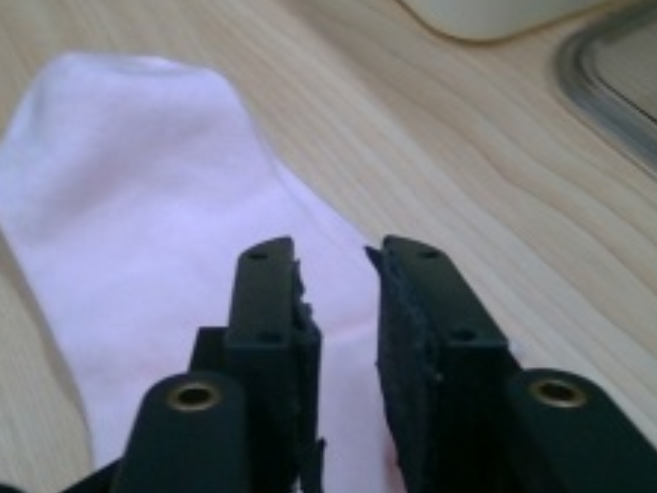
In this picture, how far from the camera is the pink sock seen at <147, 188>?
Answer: 195 mm
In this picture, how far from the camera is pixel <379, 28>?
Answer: 260 mm
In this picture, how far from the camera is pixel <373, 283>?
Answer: 184 mm
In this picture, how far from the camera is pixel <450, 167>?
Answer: 218 mm
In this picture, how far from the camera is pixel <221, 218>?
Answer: 193 mm
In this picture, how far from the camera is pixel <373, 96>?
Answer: 236 mm
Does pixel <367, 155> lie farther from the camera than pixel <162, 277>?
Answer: yes
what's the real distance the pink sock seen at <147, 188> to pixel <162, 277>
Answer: 31 mm
